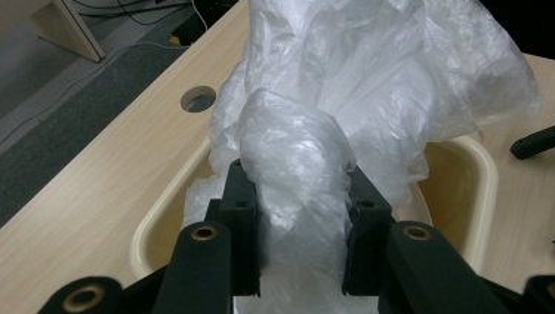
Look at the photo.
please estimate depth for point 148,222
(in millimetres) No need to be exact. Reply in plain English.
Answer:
The distance from the camera to point 148,222 is 171 mm.
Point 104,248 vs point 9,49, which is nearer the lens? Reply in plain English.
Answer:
Of point 104,248 and point 9,49, nearest the camera position is point 104,248.
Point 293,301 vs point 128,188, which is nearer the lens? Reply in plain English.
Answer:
Point 293,301 and point 128,188 differ in depth, and the closer of them is point 293,301.
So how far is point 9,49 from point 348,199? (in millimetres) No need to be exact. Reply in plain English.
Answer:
The real-world distance between point 9,49 and point 348,199 is approximately 2259 mm.
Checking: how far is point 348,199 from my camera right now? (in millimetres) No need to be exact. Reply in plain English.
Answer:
Point 348,199 is at a depth of 83 mm.
